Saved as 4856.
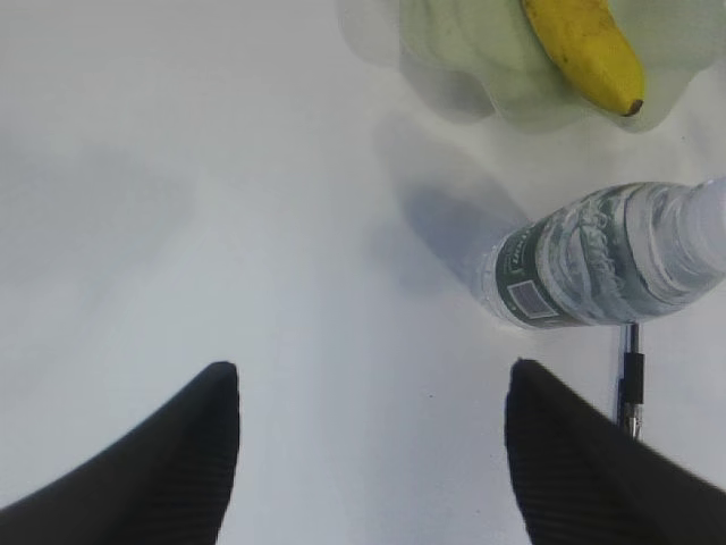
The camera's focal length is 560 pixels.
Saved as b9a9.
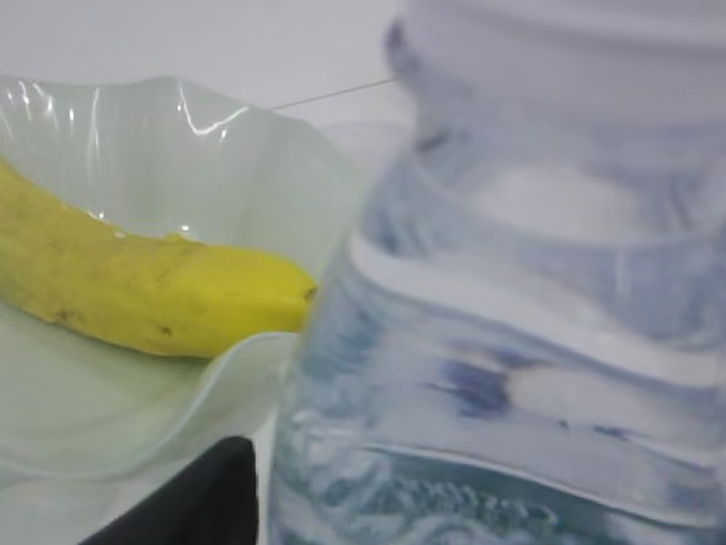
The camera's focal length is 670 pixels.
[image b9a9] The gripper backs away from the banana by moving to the right.
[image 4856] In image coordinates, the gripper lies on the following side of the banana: left.
